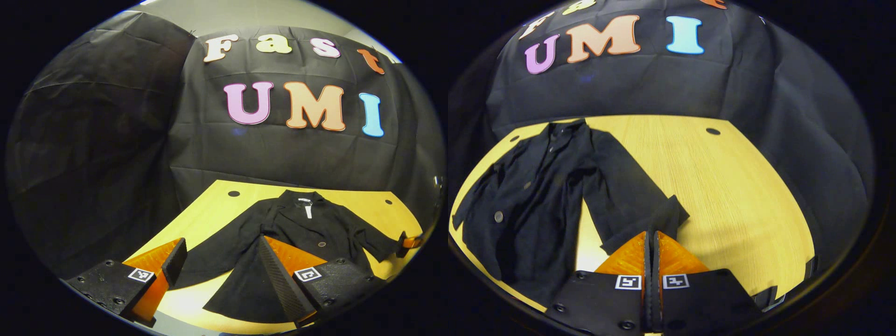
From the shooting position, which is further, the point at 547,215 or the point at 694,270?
the point at 547,215

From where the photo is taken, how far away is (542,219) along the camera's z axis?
0.164m

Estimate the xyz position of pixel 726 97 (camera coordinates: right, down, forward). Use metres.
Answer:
(0.259, -0.365, 0.615)

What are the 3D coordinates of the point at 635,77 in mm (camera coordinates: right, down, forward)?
(-138, -457, 557)

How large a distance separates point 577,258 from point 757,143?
94.2 cm

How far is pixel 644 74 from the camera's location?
21.61 inches

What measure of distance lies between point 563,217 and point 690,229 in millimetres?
200

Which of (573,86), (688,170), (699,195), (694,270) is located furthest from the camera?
(573,86)

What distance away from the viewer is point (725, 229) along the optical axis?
21.8 cm

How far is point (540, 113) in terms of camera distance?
1.894ft

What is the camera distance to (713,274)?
0.063 m

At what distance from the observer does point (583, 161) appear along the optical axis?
0.278m

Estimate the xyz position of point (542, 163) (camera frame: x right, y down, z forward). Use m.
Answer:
(-0.294, -0.021, 0.262)

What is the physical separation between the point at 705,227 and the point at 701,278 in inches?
6.52

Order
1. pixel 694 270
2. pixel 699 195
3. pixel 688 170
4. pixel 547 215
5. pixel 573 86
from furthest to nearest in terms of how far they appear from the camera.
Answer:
pixel 573 86
pixel 688 170
pixel 699 195
pixel 547 215
pixel 694 270

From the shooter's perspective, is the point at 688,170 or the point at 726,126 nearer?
the point at 688,170

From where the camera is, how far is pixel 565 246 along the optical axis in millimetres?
148

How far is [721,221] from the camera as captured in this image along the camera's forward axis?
0.757 ft

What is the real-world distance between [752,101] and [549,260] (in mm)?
913

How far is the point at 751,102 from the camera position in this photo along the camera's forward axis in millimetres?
622

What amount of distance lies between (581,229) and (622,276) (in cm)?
16.6

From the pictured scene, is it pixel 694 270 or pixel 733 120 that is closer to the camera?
pixel 694 270

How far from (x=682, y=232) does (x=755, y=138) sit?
0.776 meters
